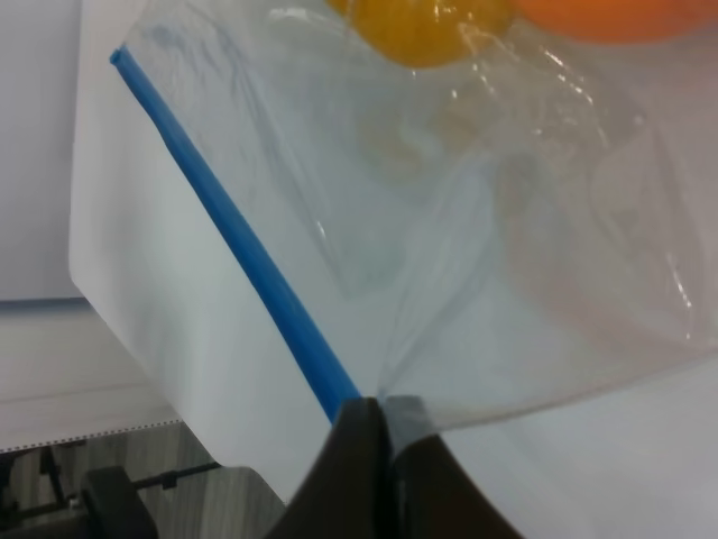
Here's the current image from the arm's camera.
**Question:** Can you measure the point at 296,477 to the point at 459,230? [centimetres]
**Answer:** Roughly 17.1 centimetres in a straight line.

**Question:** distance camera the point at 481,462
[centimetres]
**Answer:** Somewhere near 26.3 centimetres.

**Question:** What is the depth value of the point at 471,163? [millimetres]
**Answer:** About 262 millimetres from the camera.

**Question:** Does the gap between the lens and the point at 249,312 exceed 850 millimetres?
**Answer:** No.

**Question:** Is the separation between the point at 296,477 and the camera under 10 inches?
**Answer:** No.

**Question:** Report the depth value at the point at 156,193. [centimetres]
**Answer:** The depth is 49.0 centimetres.

